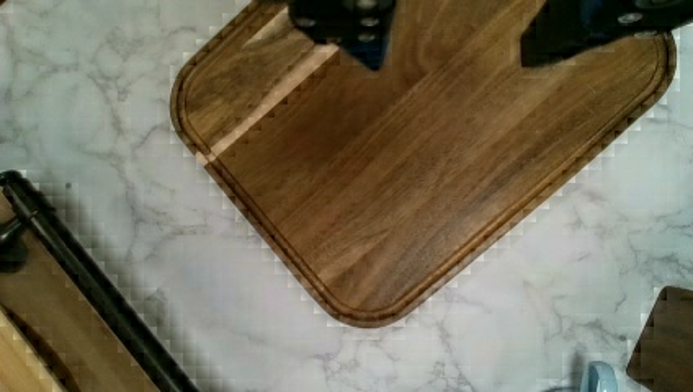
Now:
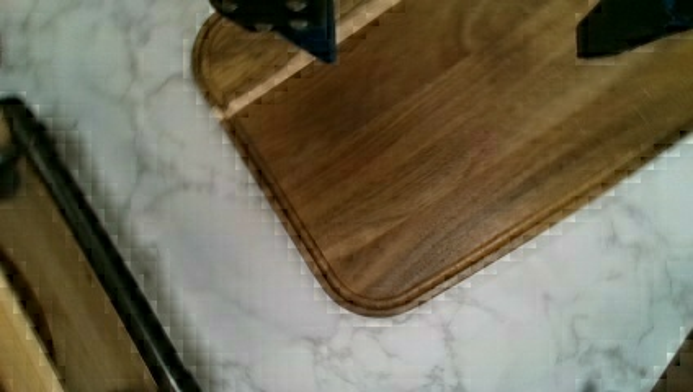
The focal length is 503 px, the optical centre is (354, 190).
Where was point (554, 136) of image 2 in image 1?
[513, 138]
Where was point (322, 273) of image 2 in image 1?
[320, 294]
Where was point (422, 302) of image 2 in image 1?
[415, 307]
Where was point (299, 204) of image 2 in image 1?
[289, 234]
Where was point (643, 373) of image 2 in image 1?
[622, 338]
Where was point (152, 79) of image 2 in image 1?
[135, 134]
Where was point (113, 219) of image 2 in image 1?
[115, 271]
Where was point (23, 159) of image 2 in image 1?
[25, 228]
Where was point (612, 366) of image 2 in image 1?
[594, 337]
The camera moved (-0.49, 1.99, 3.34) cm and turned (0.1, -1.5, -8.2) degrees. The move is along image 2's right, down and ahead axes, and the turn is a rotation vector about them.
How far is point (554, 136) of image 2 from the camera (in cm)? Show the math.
Same point in image 1: (513, 138)
Lens distortion: small
Without the rotation = (513, 138) rotated by (-0.1, 1.5, 8.2) degrees = (533, 163)
Shift in y = 163 - 136 = 27 px
Pixels from centre = 163 - 190 = -27 px
Depth = (focal length · move down - pixels from centre · move ahead) / shift = (503 · 1.99 - (-27) · 3.34) / 27 = (1000.97 - (-90.18)) / 27 = 1091.15 / 27 = 40.4 cm
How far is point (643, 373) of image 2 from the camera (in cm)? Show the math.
Same point in image 1: (622, 338)
Lens distortion: small
Without the rotation = (622, 338) rotated by (-0.1, 1.5, 8.2) degrees = (615, 379)
Shift in x = 615 - 643 = -28 px
Pixels from centre = 615 - 354 = 261 px
Depth = (focal length · move right - pixels from centre · move ahead) / shift = (503 · (-0.49) - 261 · 3.34) / (-28) = (-246.47 - 871.74) / (-28) = -1118.21 / (-28) = 39.9 cm
